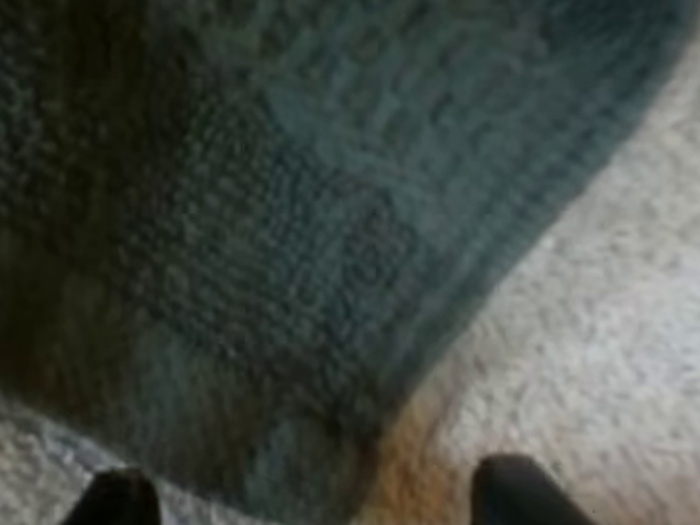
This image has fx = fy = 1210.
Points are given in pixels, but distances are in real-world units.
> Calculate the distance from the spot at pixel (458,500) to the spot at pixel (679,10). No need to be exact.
67 millimetres
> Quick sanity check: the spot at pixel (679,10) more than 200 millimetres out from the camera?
no
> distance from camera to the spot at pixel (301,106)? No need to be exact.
137 millimetres
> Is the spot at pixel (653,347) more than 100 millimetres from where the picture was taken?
yes
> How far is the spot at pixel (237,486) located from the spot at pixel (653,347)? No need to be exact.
60 millimetres
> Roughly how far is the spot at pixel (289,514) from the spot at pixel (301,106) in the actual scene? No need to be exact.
48 millimetres
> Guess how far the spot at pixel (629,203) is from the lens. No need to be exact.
162 millimetres
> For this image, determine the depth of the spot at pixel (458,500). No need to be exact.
156 millimetres
